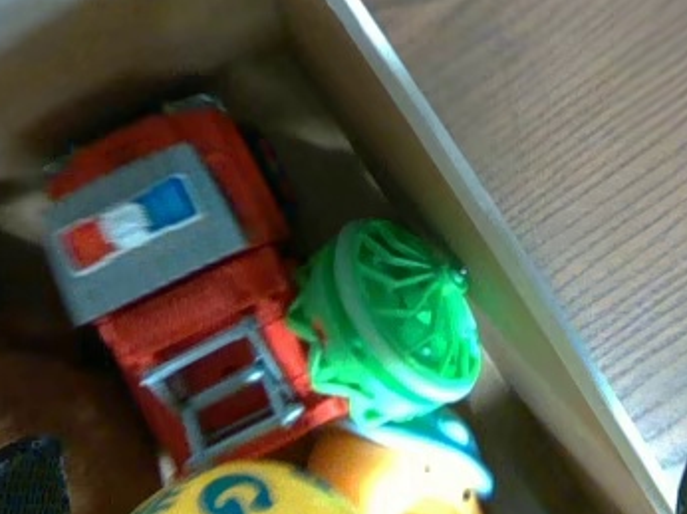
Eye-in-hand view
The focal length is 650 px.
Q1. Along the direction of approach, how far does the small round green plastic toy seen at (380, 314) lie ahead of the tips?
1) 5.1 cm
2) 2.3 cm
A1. 1

